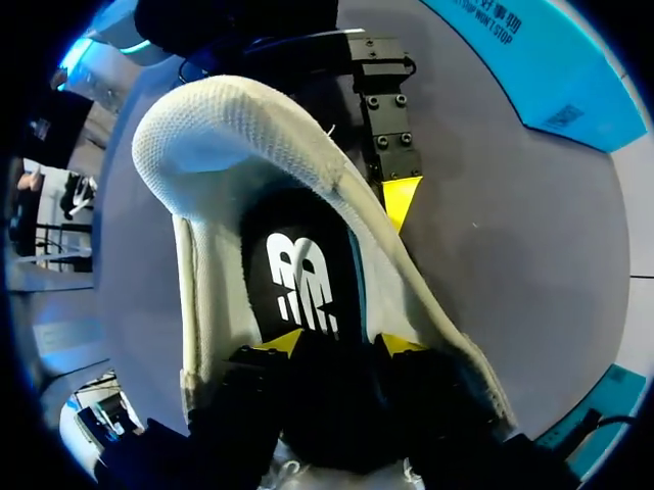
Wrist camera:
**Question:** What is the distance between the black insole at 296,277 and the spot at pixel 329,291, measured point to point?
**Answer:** approx 19 millimetres

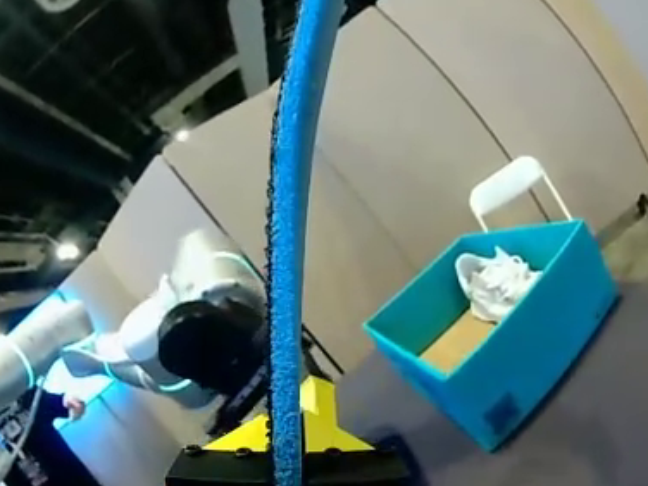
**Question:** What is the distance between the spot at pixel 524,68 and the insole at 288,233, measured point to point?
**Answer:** approx 2106 millimetres

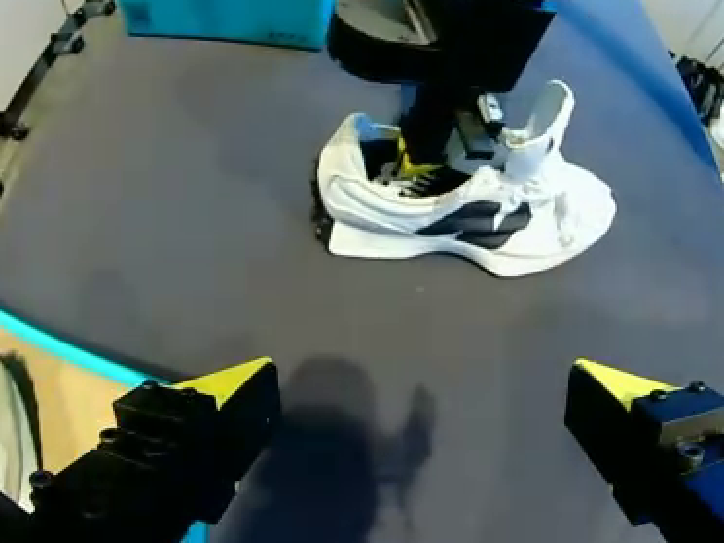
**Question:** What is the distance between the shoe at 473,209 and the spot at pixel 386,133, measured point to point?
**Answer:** approx 95 millimetres

